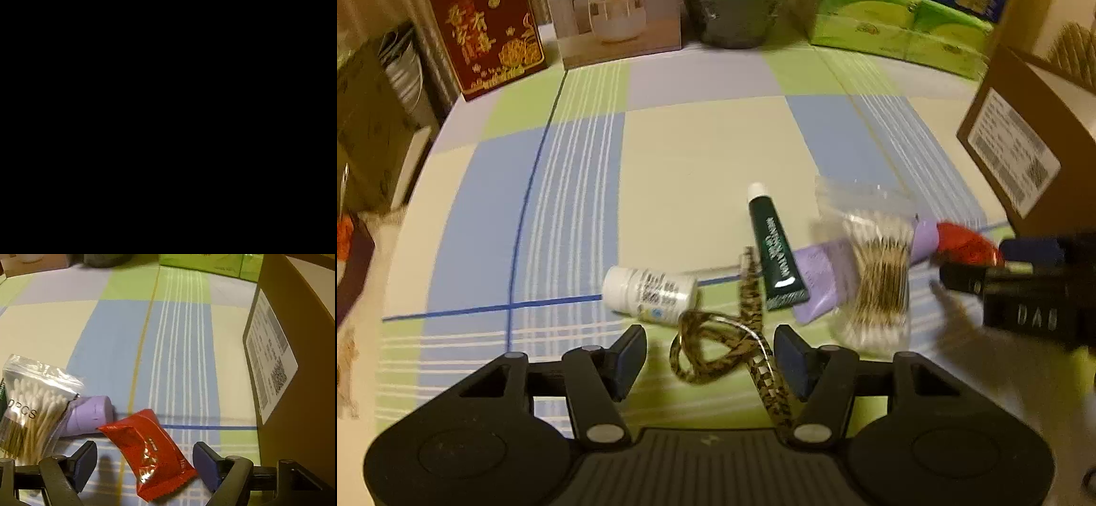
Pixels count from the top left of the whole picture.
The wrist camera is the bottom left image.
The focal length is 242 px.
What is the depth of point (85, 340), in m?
0.242
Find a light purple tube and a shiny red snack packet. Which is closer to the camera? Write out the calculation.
Light purple tube: at (89, 415), depth: about 16.6 cm
Shiny red snack packet: at (150, 452), depth: about 14.1 cm
Comparison: 14.1 < 16.6
Answer: shiny red snack packet
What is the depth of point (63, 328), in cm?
25.7
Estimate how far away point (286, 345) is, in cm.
13.2
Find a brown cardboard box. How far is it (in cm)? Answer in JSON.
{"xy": [306, 397], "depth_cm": 10.5}
